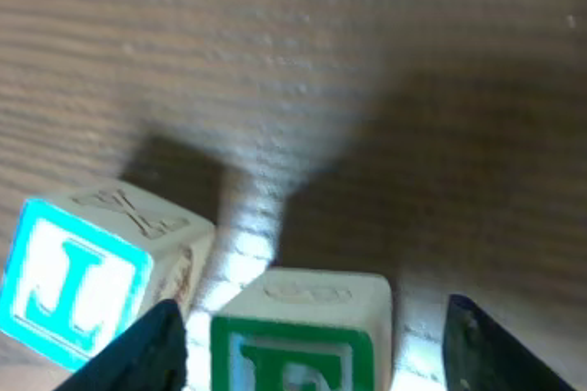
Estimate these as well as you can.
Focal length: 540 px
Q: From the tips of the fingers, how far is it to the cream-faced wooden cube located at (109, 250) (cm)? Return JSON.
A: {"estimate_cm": 4.0}
